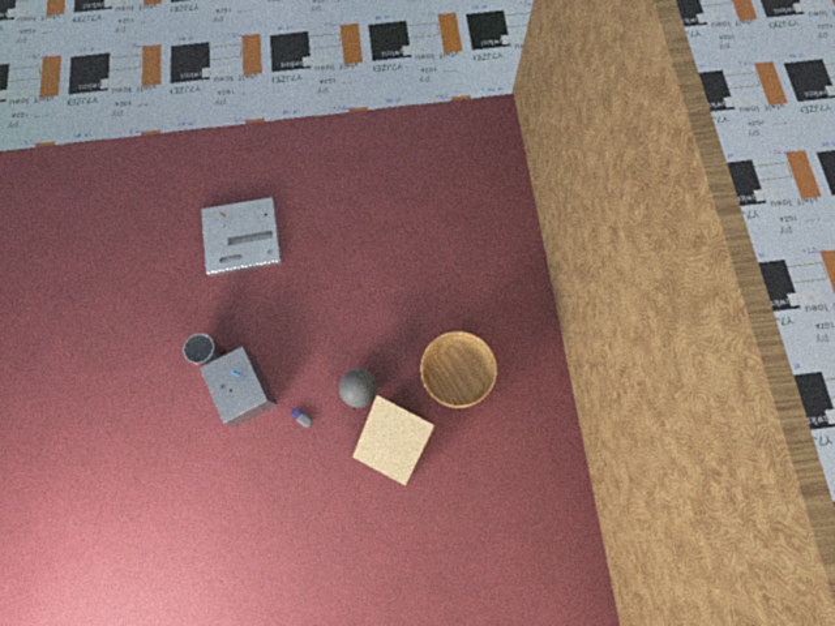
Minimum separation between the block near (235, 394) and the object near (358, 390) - 10.8 centimeters
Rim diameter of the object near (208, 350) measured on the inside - 4.5 centimeters
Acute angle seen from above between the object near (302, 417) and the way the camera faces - 52 deg
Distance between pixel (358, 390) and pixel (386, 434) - 8.1 centimeters
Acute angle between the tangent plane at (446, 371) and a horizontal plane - 0 deg
